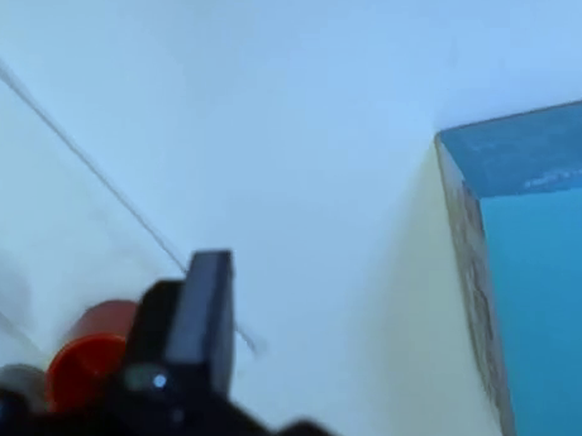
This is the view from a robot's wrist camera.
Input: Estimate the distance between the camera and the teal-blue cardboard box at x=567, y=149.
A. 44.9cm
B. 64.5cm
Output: B.
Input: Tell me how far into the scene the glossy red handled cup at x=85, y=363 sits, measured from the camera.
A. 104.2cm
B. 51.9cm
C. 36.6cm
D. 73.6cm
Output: D.
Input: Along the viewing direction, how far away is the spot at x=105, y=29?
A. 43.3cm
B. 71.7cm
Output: B.
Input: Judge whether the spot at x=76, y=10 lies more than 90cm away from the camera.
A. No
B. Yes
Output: A.
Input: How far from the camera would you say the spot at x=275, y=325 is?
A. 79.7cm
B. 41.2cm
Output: A.
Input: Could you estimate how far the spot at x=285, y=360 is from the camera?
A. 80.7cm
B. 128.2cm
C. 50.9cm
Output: A.
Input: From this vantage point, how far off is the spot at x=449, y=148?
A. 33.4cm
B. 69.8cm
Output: B.
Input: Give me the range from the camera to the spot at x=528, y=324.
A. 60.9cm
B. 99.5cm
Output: A.
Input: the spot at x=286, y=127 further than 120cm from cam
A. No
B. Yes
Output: A.
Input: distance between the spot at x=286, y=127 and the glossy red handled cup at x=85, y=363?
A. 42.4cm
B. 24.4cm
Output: B.
